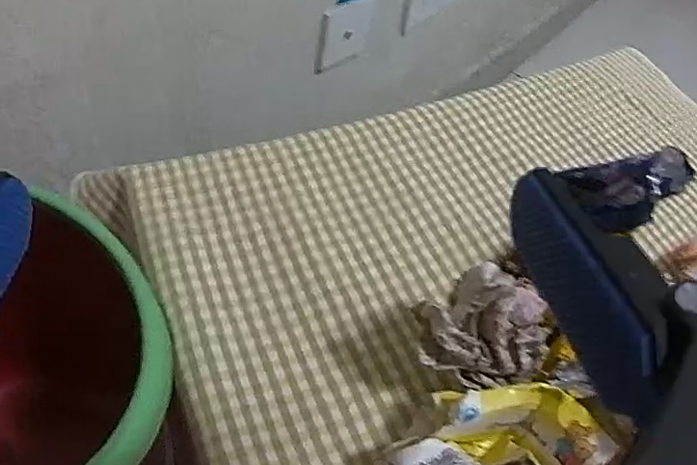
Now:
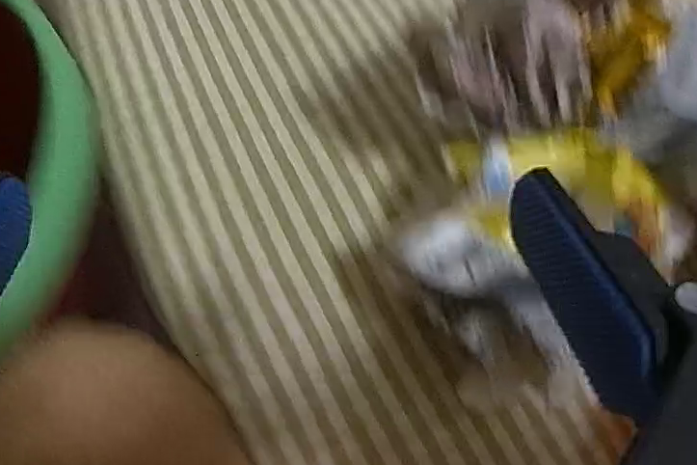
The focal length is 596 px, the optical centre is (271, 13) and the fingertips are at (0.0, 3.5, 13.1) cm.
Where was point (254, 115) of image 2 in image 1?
[292, 349]
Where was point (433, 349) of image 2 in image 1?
out of view
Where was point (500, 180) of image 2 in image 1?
[471, 413]
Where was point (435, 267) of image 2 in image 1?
out of view
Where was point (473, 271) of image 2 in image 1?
out of view
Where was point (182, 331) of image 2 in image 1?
out of view
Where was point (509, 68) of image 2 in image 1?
[485, 334]
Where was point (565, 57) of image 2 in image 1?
[527, 329]
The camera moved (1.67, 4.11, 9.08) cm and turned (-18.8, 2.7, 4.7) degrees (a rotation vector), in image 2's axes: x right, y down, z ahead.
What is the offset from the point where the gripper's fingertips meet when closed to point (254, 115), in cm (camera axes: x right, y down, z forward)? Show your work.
In image 1: (292, 349)
Lens distortion: too large to triangulate
Depth: about 25.7 cm
Right of the camera = (x - centre x) * depth / focal length = (254 - 271) * 25.7 / 596 = -0.7 cm
Down from the camera = (y - centre y) * depth / focal length = (115 - 13) * 25.7 / 596 = 4.4 cm
From the fingertips = (right, down, depth) - fingertips = (-0.7, 4.4, 25.7) - (0.0, 3.5, 13.1) = (-0.7, 0.9, 12.6) cm
Between the fingers? no
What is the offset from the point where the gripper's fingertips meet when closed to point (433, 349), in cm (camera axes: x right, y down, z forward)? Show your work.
In image 1: out of view, so can't triangulate
Depth: about 19.0 cm
Right of the camera: about 6.0 cm
Down from the camera: about 12.5 cm
From the fingertips = (right, down, depth) - fingertips = (6.0, 12.5, 19.0) - (0.0, 3.5, 13.1) = (6.0, 9.0, 5.9) cm
Between the fingers? no
